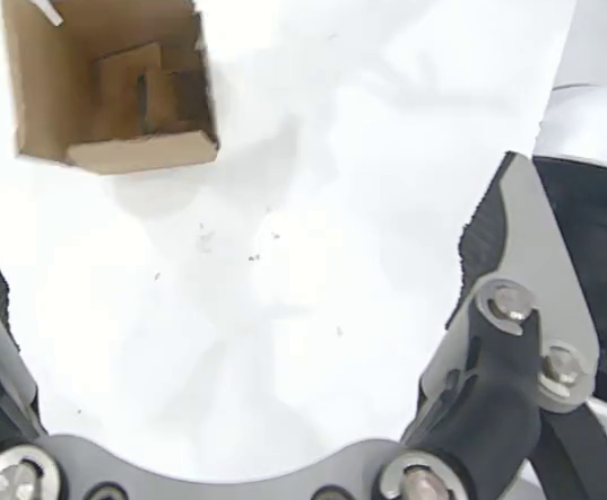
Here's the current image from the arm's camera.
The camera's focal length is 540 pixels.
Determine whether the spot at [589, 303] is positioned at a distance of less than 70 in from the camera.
Yes

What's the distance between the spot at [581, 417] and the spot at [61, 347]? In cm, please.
32.8 cm or so.

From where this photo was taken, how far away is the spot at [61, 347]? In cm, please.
It's 35.2 cm away.

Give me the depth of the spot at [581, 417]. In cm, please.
9.4 cm, roughly.

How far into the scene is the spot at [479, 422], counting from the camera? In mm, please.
It's 81 mm away.

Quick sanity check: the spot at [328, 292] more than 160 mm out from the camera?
Yes

